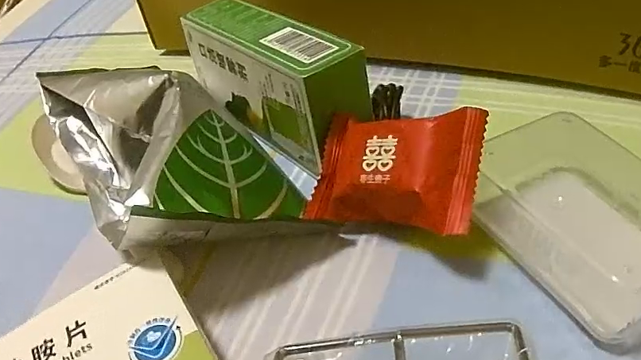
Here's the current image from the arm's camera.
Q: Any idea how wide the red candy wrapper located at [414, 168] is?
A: 3.8 cm
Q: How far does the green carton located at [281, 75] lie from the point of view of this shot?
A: 22.2 cm
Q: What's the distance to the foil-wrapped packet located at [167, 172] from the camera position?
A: 19.7 cm
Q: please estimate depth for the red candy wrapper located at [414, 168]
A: 20.2 cm
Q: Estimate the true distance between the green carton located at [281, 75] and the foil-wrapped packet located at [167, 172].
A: 6.0 cm
